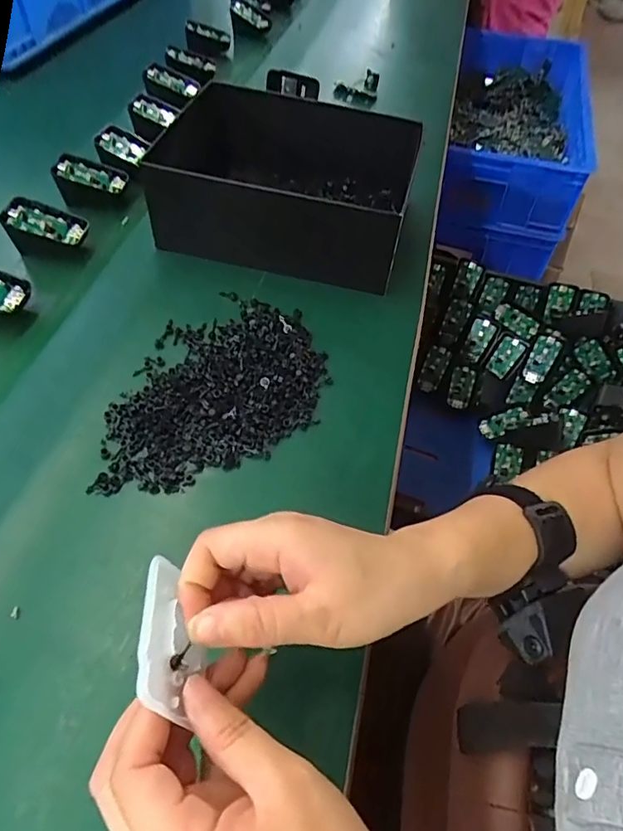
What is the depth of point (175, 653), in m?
0.226
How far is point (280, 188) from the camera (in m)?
0.481
